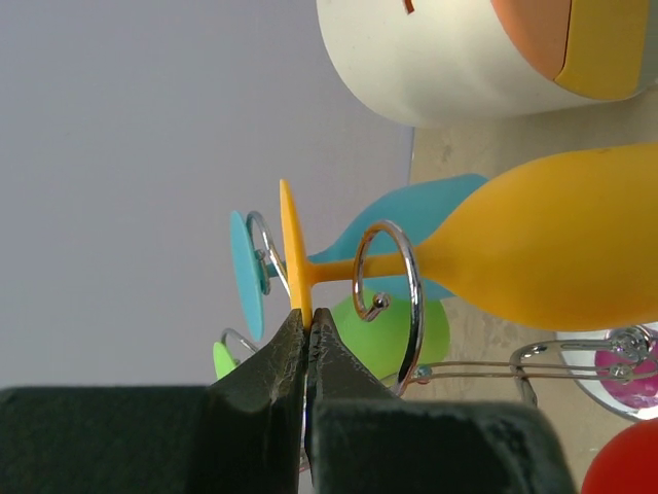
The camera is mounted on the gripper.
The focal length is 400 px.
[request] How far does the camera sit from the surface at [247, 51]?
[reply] The camera depth at the surface at [247, 51] is 19 inches.
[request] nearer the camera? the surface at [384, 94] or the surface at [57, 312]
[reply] From the camera's viewpoint, the closer of the surface at [384, 94] and the surface at [57, 312] is the surface at [384, 94].
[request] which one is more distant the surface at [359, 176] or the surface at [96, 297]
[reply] Comparing the surface at [359, 176] with the surface at [96, 297], the object at greater depth is the surface at [359, 176].
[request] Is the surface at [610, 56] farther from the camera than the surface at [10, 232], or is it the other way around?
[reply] When the surface at [610, 56] and the surface at [10, 232] are compared by camera distance, the farther is the surface at [10, 232].
